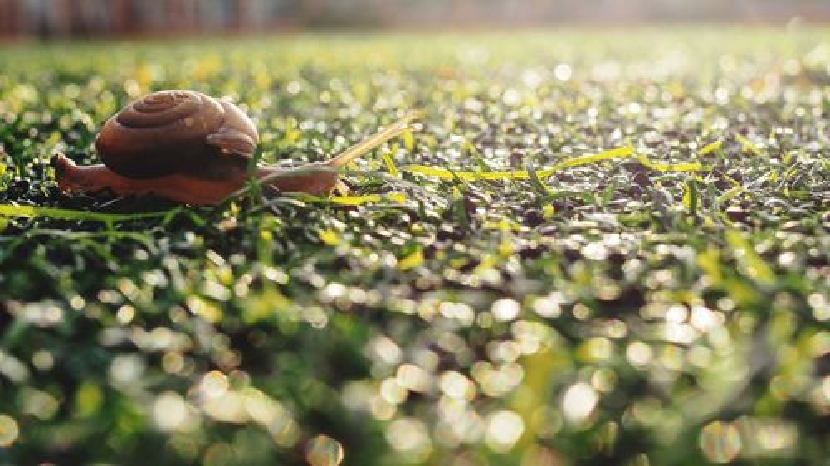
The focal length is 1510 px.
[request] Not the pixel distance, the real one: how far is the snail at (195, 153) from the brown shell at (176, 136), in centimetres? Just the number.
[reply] 0.5
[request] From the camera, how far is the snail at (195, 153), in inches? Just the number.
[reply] 10.6
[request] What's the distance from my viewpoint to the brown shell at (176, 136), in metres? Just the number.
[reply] 0.270
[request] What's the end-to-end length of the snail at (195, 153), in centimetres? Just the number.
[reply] 6.2
